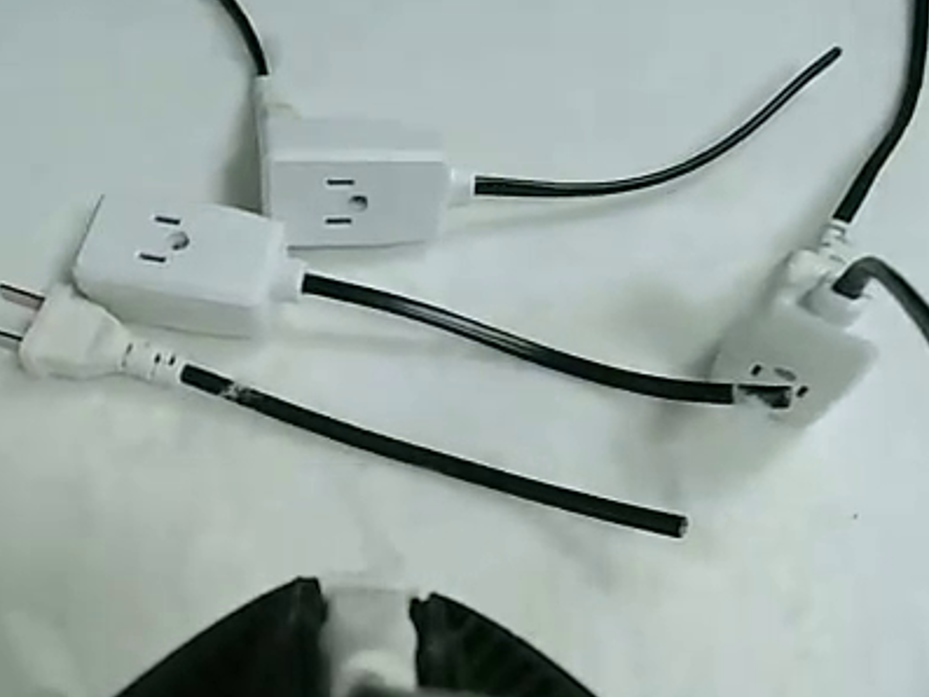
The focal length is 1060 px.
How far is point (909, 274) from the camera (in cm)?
30.2
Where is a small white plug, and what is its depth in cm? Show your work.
Position in the image: (183, 265)
Opposite edges: (80, 251), (298, 281)
Size in the image = sqrt((298 - 80)^2 + (281 - 251)^2) = 220 px
True size: about 5.4 cm
Distance from the camera = focal length * true size / size in the image = 1060 * 5.4 / 220 = 26.0 cm
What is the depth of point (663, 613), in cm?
25.2
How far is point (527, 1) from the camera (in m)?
0.34
